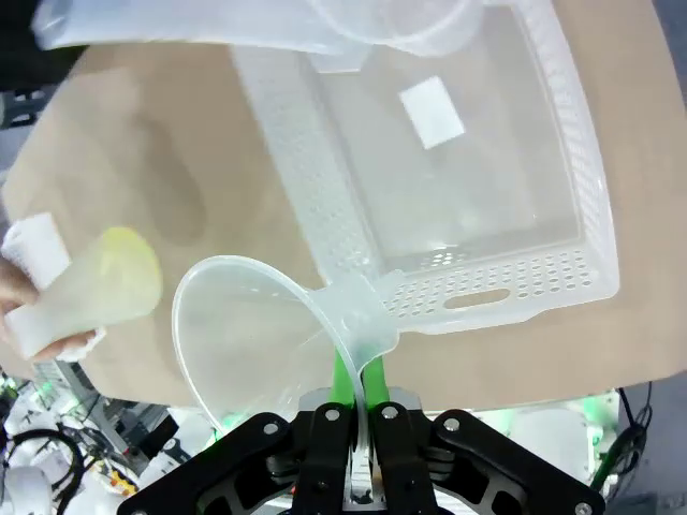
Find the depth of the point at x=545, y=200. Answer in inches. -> Maybe 11.2 inches.
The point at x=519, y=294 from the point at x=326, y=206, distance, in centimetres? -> ~16.3 centimetres
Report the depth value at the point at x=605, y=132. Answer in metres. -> I'd estimate 0.244 metres.
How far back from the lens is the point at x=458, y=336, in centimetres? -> 36.8 centimetres, roughly.
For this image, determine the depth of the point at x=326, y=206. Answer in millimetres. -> 309 millimetres.
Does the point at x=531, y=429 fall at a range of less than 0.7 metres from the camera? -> yes
